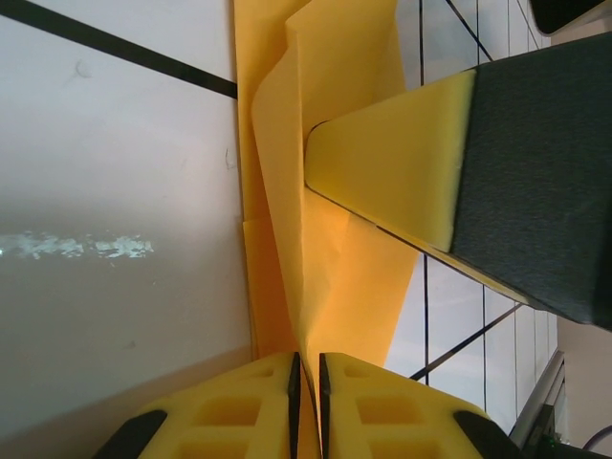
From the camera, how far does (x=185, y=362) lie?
8.1cm

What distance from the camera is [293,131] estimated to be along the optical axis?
0.086m

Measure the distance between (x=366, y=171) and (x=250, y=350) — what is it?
5.3 centimetres

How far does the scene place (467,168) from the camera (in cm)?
7.4

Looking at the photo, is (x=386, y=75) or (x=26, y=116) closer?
(x=26, y=116)

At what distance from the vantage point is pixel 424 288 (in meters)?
0.181

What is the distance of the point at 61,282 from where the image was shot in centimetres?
6.4

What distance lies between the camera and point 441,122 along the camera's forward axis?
7.6cm

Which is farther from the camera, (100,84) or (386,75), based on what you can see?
(386,75)

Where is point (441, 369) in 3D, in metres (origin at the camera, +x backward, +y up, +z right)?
(-0.196, -0.072, 0.071)

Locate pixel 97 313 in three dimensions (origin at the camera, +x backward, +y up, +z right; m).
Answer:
(-0.068, -0.015, -0.037)

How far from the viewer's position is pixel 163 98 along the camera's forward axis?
0.079 meters

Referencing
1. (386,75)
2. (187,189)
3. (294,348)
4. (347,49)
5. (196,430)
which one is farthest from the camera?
(386,75)

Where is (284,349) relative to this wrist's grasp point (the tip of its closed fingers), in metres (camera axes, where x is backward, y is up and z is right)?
(-0.010, 0.002, -0.007)

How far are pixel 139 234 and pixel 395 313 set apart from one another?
111mm

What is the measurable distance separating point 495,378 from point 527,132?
0.264 m

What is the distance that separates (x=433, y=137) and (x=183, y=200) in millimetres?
54

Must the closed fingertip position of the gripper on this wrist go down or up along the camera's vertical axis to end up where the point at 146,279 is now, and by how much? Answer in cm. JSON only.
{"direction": "up", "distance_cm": 2.5}

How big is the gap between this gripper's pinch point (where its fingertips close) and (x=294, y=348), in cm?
1.3

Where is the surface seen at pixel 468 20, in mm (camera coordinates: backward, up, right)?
(-249, 140, 109)

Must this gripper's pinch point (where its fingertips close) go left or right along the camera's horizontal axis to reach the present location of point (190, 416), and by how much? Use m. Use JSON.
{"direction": "left", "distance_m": 0.021}

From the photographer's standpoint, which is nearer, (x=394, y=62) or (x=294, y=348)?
(x=294, y=348)

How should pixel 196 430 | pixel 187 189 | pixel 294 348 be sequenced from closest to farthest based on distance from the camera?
pixel 196 430 < pixel 187 189 < pixel 294 348

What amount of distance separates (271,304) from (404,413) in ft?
0.144

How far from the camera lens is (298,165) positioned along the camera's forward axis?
87mm

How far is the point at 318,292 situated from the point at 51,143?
79 mm

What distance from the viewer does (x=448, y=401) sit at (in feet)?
0.220
